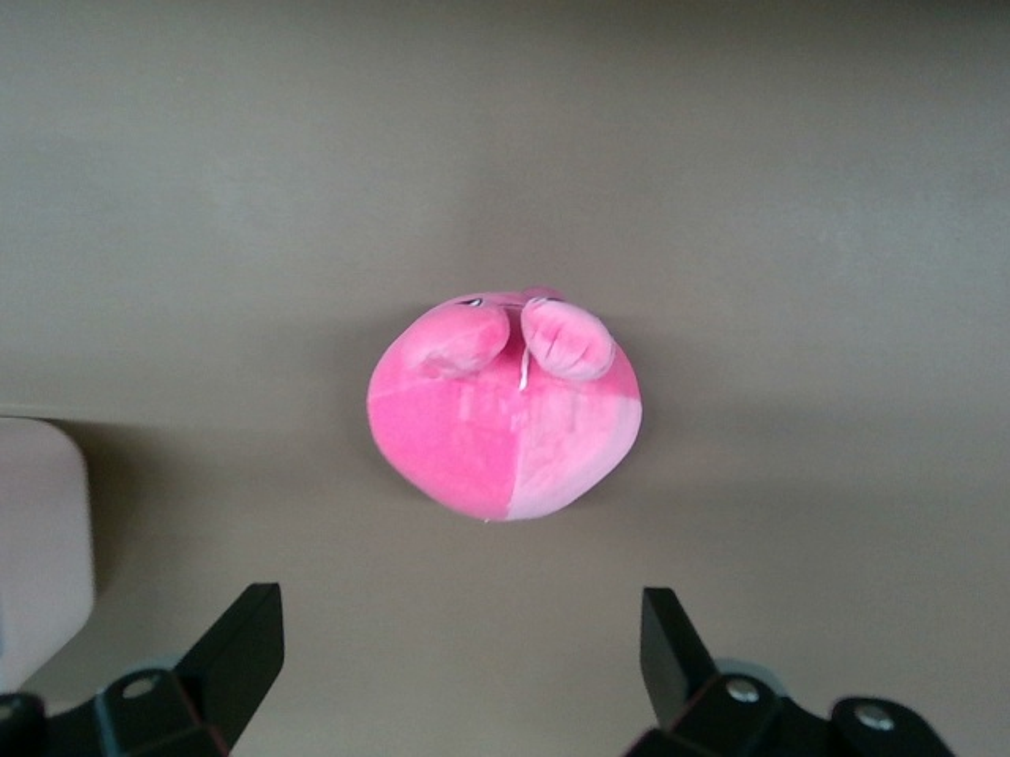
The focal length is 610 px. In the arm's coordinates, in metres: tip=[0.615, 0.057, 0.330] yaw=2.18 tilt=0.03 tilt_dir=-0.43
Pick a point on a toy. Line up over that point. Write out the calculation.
Toy: pixel (505, 413)
Going straight down, the gripper lands at: (495, 436)
Offset right in the image ≈ 0.007 m
Offset up in the image ≈ 0.015 m
Image right, in the arm's axes = (cos(yaw), sin(yaw)) = (cos(2.18), sin(2.18)) = (-0.572, 0.820)
Image up, in the arm's axes = (-sin(yaw), cos(yaw)) = (-0.820, -0.572)
Move = offset right × image right + offset up × image up = 0.007 × (-0.572, 0.820) + 0.015 × (-0.820, -0.572) = (-0.016, -0.003) m
Target = tip + move = (0.615, 0.057) + (-0.016, -0.003) = (0.599, 0.054) m
Length of the move = √((-0.016)² + (-0.003)²) = 0.016 m
Lined up to begin with (within 0.02 m)? 0.016 < 0.02, so yes
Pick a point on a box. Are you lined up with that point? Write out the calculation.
Box: pixel (40, 536)
Going straight down, the gripper lands at: (495, 436)
Offset right in the image ≈ -0.329 m
Offset up in the image ≈ -0.082 m
Image right, in the arm's axes = (cos(yaw), sin(yaw)) = (cos(2.18), sin(2.18)) = (-0.572, 0.820)
Image up, in the arm's axes = (-sin(yaw), cos(yaw)) = (-0.820, -0.572)
Move = offset right × image right + offset up × image up = -0.329 × (-0.572, 0.820) + (-0.082) × (-0.820, -0.572) = (0.255, -0.223) m
Target = tip + move = (0.615, 0.057) + (0.255, -0.223) = (0.870, -0.166) m
Length of the move = √(0.255² + (-0.223)²) = 0.339 m
Lined up (within 0.02 m)? 0.339 ≥ 0.02, so no
